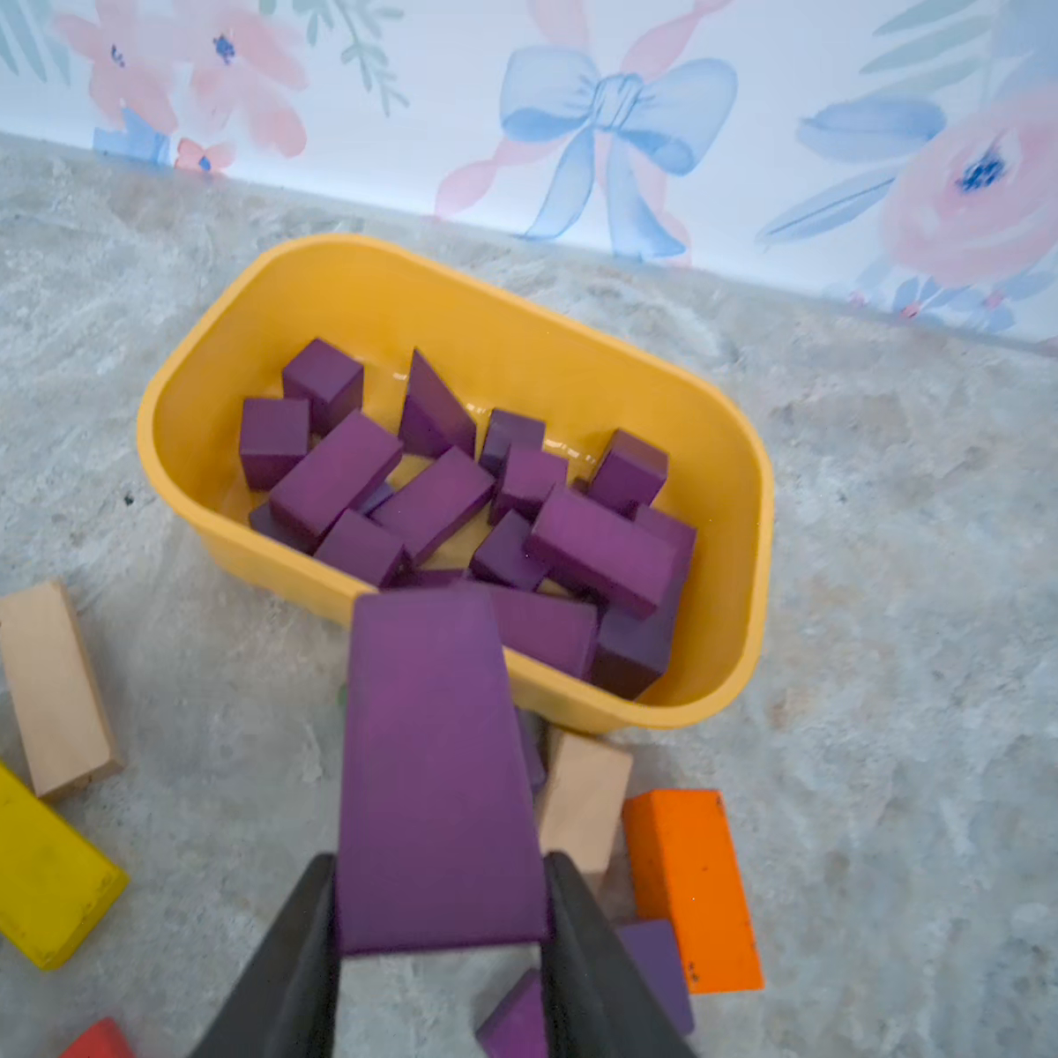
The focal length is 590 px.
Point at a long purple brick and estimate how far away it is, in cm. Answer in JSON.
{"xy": [440, 868], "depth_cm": 8.6}
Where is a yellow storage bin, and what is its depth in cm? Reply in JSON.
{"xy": [352, 292], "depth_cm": 29.3}
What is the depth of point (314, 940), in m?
0.074
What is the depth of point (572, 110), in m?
0.373
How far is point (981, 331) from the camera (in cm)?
48.3
